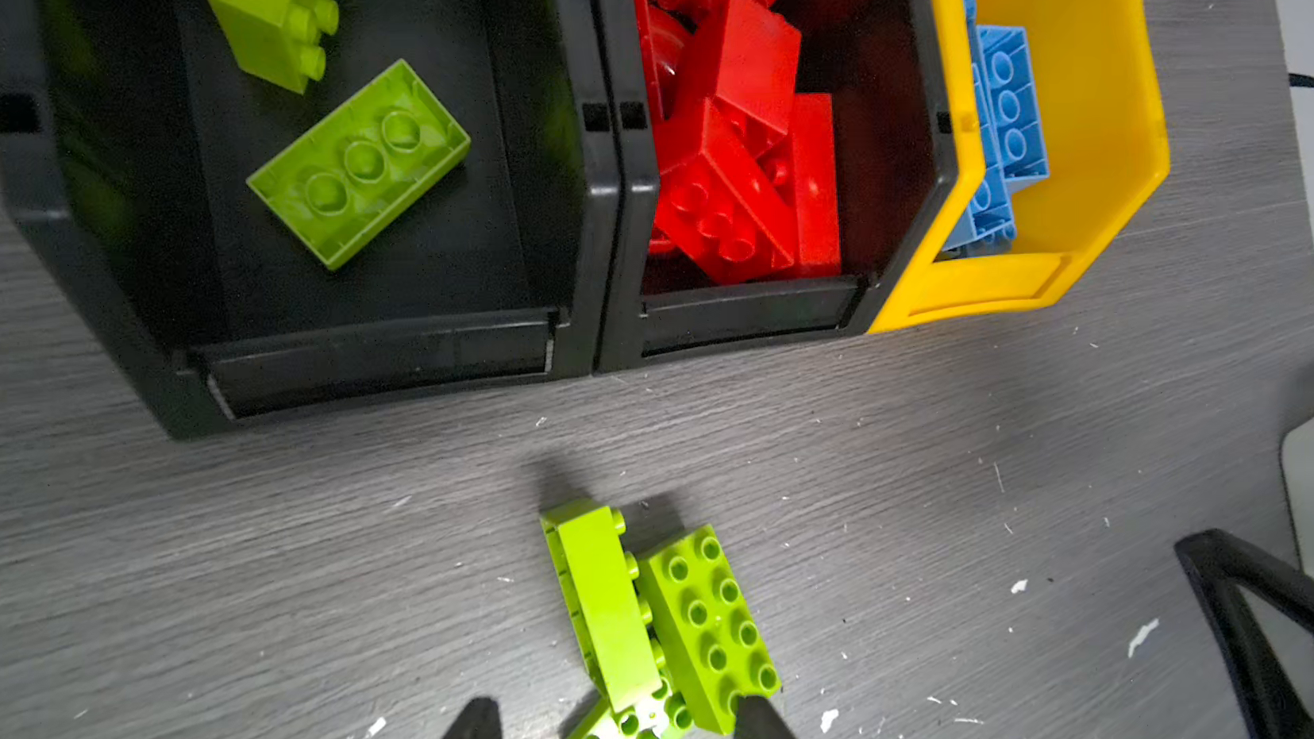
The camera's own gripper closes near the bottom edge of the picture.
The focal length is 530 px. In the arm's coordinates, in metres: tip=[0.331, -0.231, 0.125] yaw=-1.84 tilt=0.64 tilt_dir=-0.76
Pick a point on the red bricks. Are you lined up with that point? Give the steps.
Red bricks: at (730, 178)
Where the gripper would land if lowered straight down: (506, 600)
Error right in the image ≈ 0.058 m
Error up in the image ≈ 0.129 m
Image right, in the arm's axes = (cos(yaw), sin(yaw)) = (cos(-1.84), sin(-1.84)) = (-0.266, -0.964)
Image up, in the arm's axes = (-sin(yaw), cos(yaw)) = (0.964, -0.266)
Move = error right × image right + error up × image up = 0.058 × (-0.266, -0.964) + 0.129 × (0.964, -0.266) = (0.109, -0.090) m
Target = tip + move = (0.331, -0.231) + (0.109, -0.090) = (0.440, -0.321) m
Distance to move = √(0.109² + (-0.090)²) = 0.141 m
Lined up (within 0.02 m)? 0.141 ≥ 0.02, so no
